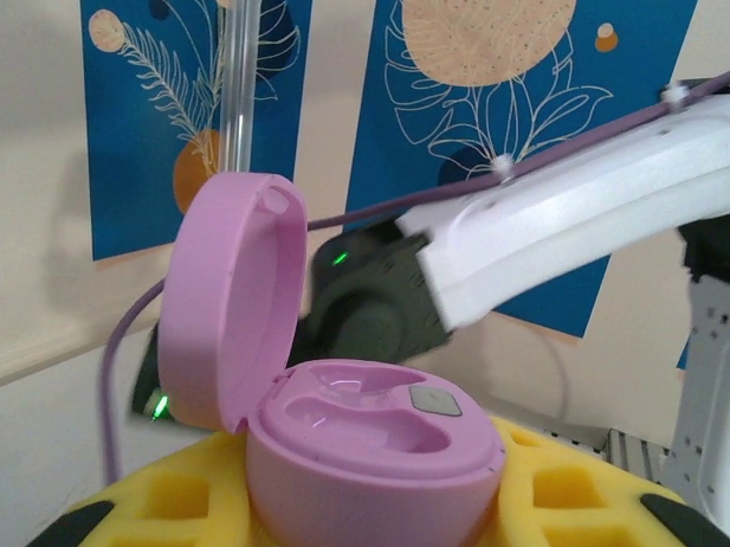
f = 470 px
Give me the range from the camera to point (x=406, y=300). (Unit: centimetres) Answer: 22.2 centimetres
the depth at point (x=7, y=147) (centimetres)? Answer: 53.7 centimetres
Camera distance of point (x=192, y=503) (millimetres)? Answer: 69 millimetres
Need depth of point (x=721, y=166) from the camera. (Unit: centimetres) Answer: 22.3 centimetres
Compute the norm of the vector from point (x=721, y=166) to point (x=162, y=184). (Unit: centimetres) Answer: 73.3 centimetres
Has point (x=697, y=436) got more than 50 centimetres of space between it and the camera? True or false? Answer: false
